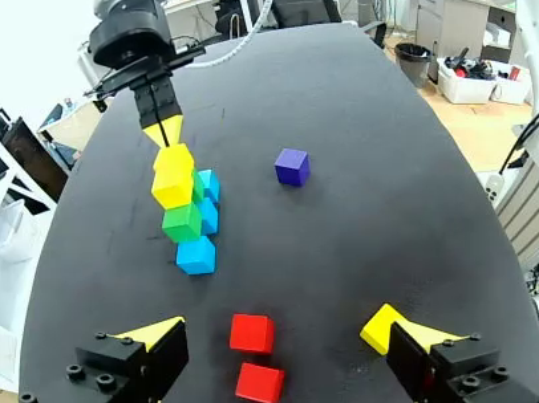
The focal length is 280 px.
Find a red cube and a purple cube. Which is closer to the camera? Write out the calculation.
Red cube: at (260, 383), depth ≈ 19.2 cm
Purple cube: at (292, 162), depth ≈ 31.3 cm
Depths: 19.2 < 31.3
Answer: red cube
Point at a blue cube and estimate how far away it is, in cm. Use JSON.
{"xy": [195, 255], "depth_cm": 26.5}
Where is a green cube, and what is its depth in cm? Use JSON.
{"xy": [183, 222], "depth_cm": 25.1}
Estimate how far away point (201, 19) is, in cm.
230.5
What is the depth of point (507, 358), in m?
0.183
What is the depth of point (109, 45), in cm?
17.5
